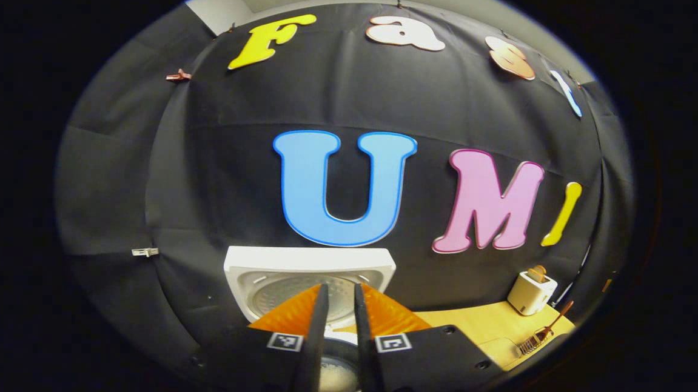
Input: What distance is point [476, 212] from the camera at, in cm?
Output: 41.2cm
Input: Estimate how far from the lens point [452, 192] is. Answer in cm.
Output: 41.8cm
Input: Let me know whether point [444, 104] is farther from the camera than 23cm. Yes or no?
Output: yes
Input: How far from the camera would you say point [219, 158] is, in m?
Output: 0.470m
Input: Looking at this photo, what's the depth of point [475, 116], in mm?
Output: 372mm
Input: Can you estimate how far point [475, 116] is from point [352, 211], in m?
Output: 0.421m
